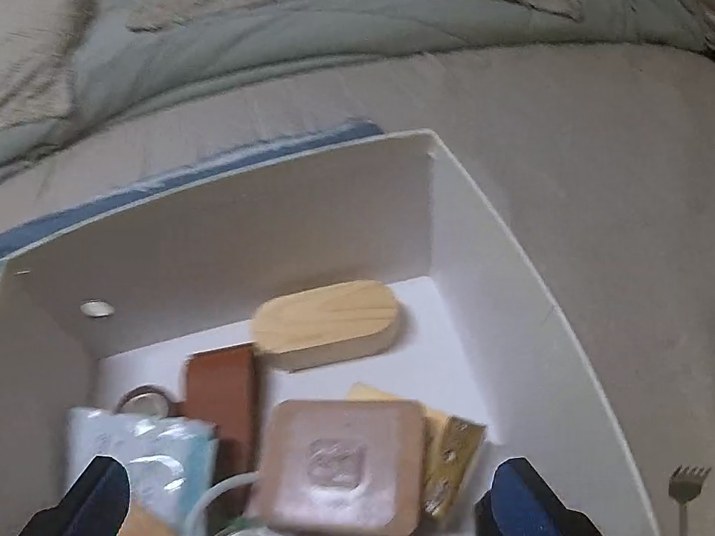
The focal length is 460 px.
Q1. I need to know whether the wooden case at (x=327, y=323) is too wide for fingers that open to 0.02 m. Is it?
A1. yes

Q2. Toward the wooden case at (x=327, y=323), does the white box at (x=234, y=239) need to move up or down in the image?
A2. down

